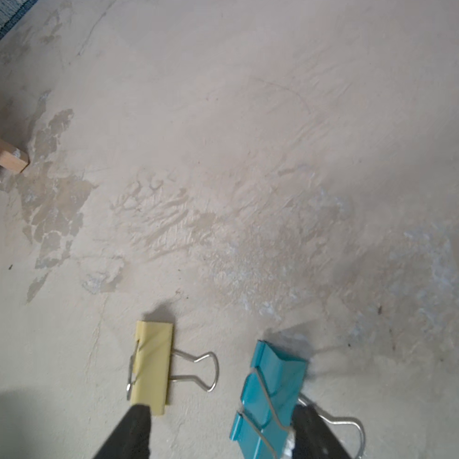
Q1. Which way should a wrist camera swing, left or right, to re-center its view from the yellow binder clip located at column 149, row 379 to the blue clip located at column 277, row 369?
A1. right

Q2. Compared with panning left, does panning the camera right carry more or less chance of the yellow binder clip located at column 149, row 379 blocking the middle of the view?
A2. less

